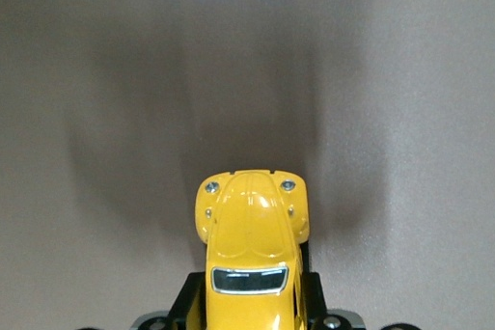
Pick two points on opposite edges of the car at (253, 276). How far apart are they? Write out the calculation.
Real size ≈ 3.5 cm
Opposite edges: (206, 276), (300, 276)
Apparent size = 300 - 206 = 94 px
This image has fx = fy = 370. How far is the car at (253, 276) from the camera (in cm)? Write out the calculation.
Depth = focal length × real size / apparent size = 370 × 3.5 / 94 = 13.8 cm
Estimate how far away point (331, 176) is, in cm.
16.7
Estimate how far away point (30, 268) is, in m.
0.184
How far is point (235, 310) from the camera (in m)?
0.134
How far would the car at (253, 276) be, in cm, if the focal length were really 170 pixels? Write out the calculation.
Depth = focal length × real size / apparent size = 170 × 3.5 / 94 = 6.3 cm
